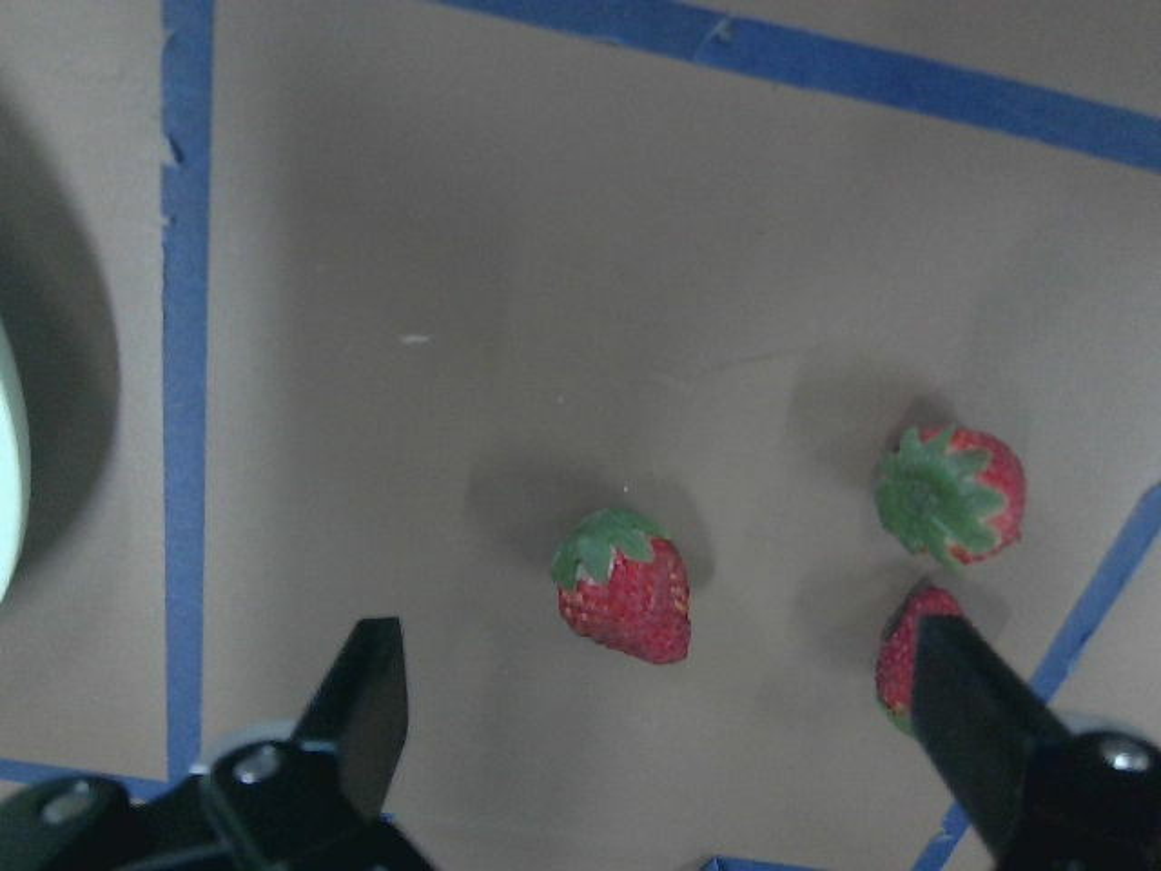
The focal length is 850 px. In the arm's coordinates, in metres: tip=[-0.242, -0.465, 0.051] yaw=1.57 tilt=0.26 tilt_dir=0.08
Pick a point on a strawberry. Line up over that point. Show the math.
Strawberry: at (619, 570)
Going straight down, the gripper lands at: (643, 522)
Error right in the image ~ -0.006 m
Error up in the image ~ -0.007 m
Image right, in the arm's axes = (cos(yaw), sin(yaw)) = (cos(1.57), sin(1.57)) = (0.001, 1.000)
Image up, in the arm's axes = (-sin(yaw), cos(yaw)) = (-1.000, 0.001)
Move = error right * image right + error up * image up = -0.006 * (0.001, 1.000) + (-0.007) * (-1.000, 0.001) = (0.007, -0.006) m
Target = tip + move = (-0.242, -0.465) + (0.007, -0.006) = (-0.235, -0.471) m
Length of the move = sqrt(0.007**2 + (-0.006)**2) = 0.009 m
Already lined up (within 0.02 m)? 0.009 < 0.02, so yes
